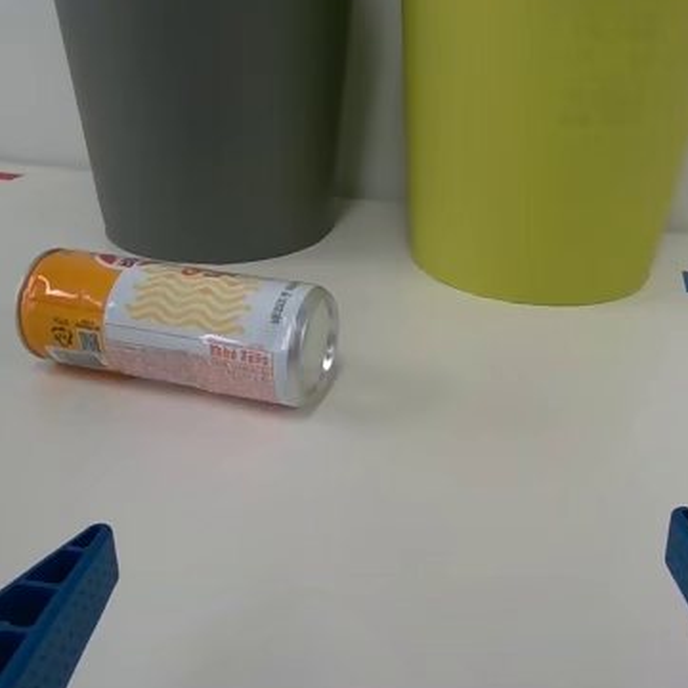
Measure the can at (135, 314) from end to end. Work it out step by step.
True size ≈ 14.0 cm
Edges: (20, 294), (336, 351)
Size in the image = sqrt((336 - 20)^2 + (351 - 294)^2) = 321 px
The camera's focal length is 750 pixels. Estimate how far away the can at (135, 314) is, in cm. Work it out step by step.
Depth = focal length * true size / size in the image = 750 * 14.0 / 321 = 32.7 cm
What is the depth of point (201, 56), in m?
0.411
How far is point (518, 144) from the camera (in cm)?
39.7
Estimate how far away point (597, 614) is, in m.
0.231
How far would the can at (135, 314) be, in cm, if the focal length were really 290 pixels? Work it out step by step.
Depth = focal length * true size / size in the image = 290 * 14.0 / 321 = 12.6 cm
